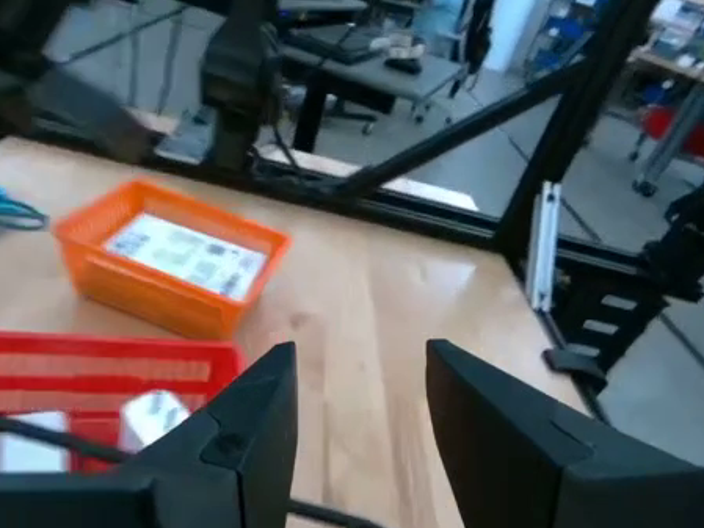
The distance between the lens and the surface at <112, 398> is 11in.
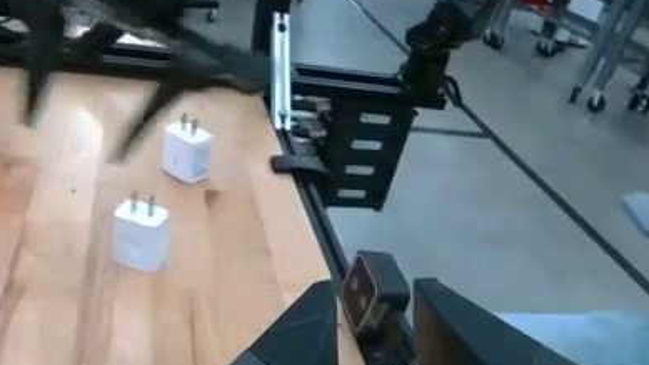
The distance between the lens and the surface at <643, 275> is 89in.
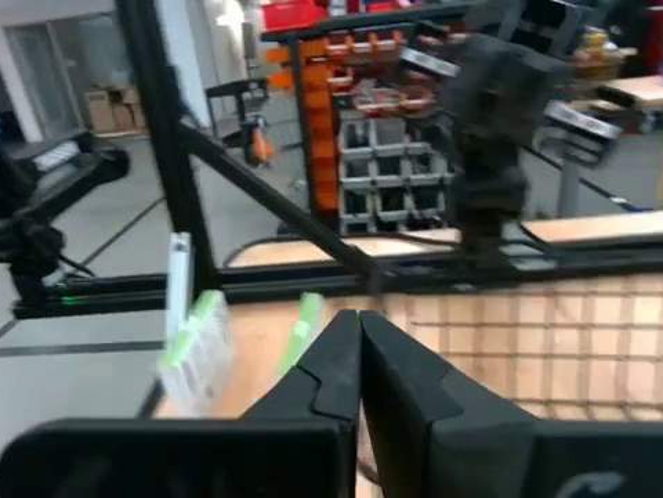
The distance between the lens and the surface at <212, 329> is 16in.
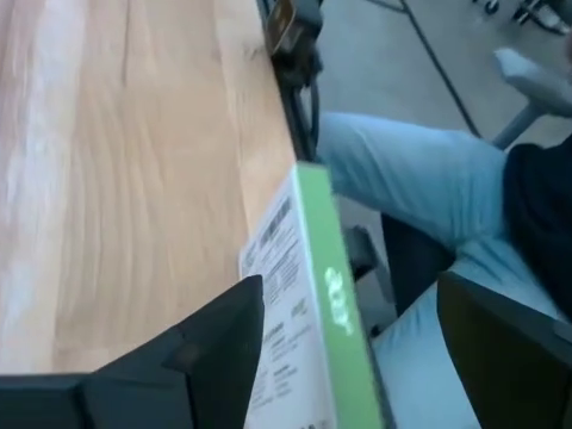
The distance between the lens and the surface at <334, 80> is 79in.
